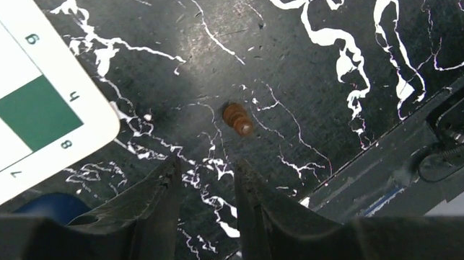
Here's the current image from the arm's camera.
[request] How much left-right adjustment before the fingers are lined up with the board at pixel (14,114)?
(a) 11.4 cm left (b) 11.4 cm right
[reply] a
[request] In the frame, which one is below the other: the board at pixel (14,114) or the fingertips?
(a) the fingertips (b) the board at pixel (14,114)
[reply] a
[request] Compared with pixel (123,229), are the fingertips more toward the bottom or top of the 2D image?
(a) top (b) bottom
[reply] a
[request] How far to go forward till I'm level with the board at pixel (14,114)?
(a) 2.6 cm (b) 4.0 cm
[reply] b
